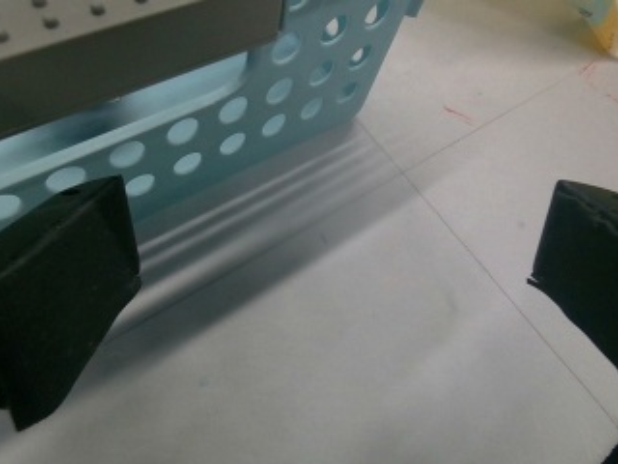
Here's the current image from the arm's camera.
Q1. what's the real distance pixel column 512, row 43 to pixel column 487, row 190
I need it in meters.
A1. 0.091 meters

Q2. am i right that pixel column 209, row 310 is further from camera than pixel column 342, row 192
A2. no

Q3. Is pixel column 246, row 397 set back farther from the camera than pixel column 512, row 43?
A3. no

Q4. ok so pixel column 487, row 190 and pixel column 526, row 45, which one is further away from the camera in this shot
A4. pixel column 526, row 45

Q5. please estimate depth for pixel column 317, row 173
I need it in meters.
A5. 0.156 meters

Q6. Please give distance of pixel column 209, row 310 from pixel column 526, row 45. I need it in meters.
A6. 0.193 meters

